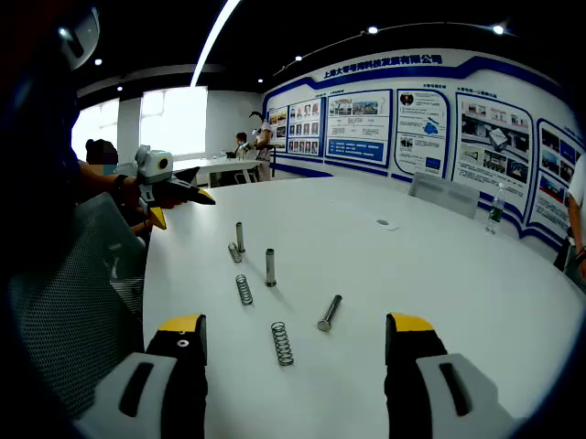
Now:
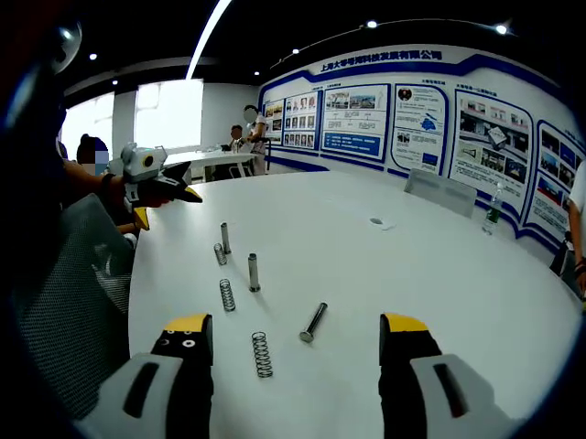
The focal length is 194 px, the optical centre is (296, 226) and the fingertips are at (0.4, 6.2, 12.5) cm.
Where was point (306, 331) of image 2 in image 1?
[324, 320]
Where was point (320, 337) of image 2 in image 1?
[336, 326]
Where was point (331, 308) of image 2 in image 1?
[344, 301]
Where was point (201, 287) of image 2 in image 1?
[217, 283]
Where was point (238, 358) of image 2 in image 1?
[255, 349]
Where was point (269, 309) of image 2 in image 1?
[286, 302]
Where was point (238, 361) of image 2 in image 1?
[255, 352]
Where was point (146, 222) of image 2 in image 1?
[162, 221]
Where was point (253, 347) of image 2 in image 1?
[272, 336]
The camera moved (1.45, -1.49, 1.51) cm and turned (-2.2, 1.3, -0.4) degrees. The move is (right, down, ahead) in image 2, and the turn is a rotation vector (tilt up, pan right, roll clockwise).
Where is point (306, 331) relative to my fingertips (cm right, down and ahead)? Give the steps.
Match in image 1: (324, 320)
Lens distortion: too large to triangulate
Depth ≈ 18.8 cm
Right of the camera ≈ 1.0 cm
Down from the camera ≈ 11.4 cm
Offset = (right, down, depth) - fingertips = (1.0, 11.4, 18.8) - (0.4, 6.2, 12.5) = (0.6, 5.2, 6.3) cm
If I closed now, would that point be between the fingertips? no
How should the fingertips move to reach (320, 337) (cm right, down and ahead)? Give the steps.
Match in image 1: (336, 326)
Lens distortion: too large to triangulate
Depth ≈ 19.5 cm
Right of the camera ≈ 2.8 cm
Down from the camera ≈ 12.7 cm
Offset = (right, down, depth) - fingertips = (2.8, 12.7, 19.5) - (0.4, 6.2, 12.5) = (2.4, 6.5, 7.0) cm
If I closed now, would that point be between the fingertips? no
